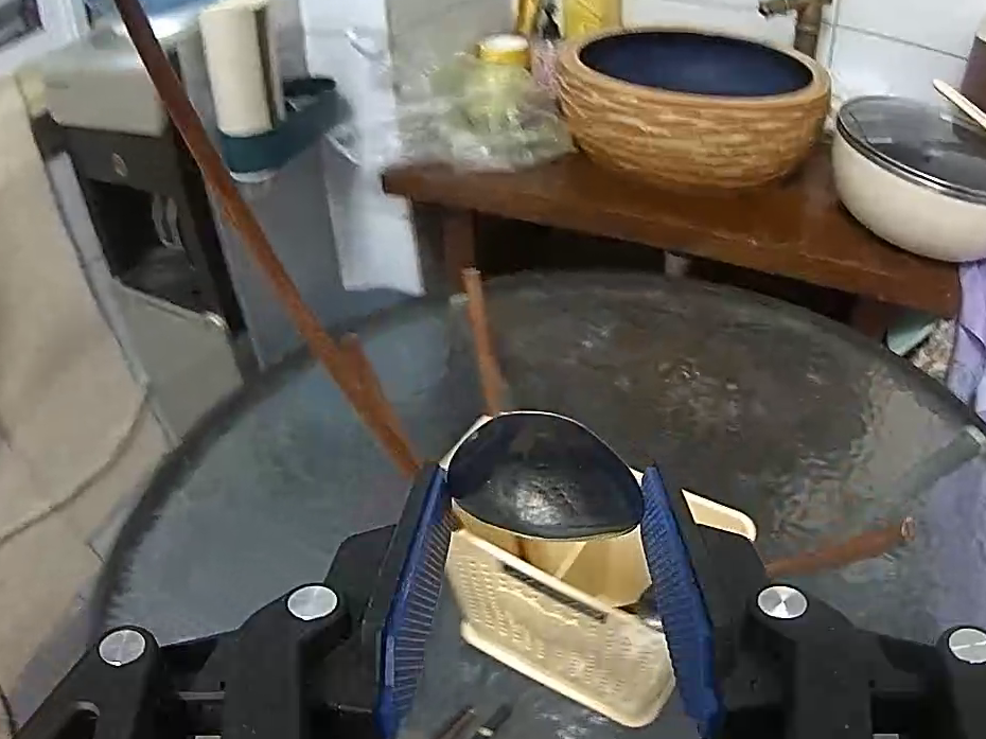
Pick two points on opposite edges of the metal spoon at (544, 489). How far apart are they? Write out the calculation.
True size ≈ 2.5 cm
Edge pixels: (544, 412), (544, 539)
Apparent size = 539 - 412 = 127 px
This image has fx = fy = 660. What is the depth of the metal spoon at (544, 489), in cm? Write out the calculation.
Distance = focal length · true size / apparent size = 660 · 2.5 / 127 = 13.0 cm
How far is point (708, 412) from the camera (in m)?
0.540
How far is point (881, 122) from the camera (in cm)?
73.5
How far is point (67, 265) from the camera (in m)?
0.892
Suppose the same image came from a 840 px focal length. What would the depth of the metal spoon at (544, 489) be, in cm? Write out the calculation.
Distance = focal length · true size / apparent size = 840 · 2.5 / 127 = 16.5 cm
